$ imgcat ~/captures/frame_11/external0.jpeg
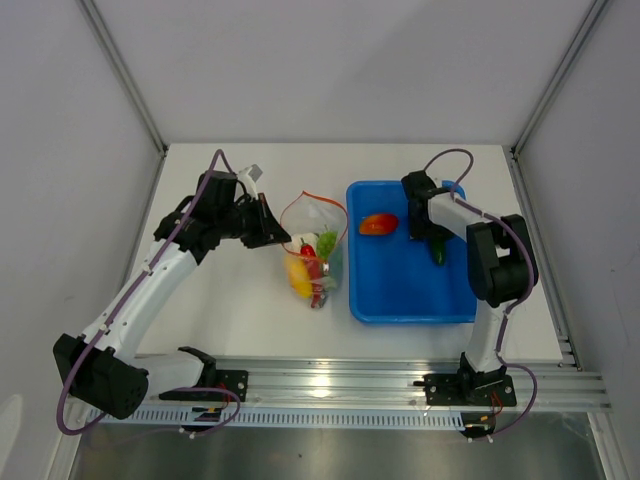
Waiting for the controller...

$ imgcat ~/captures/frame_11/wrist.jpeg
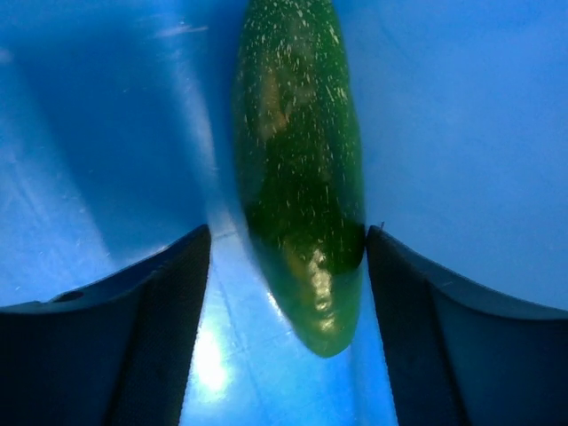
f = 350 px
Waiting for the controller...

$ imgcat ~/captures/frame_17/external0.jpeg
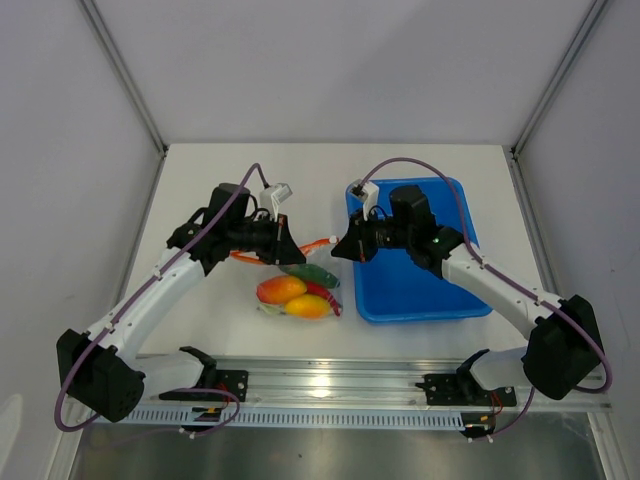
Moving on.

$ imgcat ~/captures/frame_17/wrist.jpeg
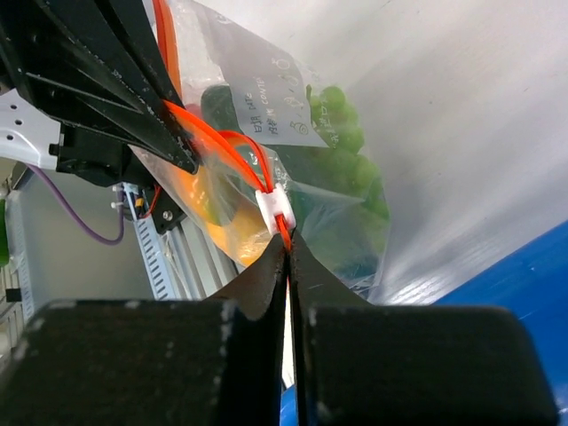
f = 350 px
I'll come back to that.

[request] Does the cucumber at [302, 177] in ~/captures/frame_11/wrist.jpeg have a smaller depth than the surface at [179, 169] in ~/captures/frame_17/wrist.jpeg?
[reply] Yes
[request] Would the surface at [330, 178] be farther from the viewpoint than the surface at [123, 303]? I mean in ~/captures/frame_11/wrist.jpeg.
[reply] Yes
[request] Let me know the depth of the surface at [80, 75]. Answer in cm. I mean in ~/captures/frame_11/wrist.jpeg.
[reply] Approximately 11.6 cm
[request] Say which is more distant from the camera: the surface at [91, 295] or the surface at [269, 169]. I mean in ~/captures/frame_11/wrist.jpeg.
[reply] The surface at [269, 169]
